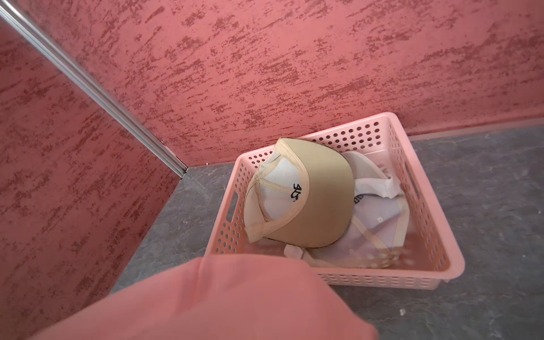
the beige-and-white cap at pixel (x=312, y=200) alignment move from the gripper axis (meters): right by 0.077, down by 0.120
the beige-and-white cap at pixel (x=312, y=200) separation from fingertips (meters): 0.267
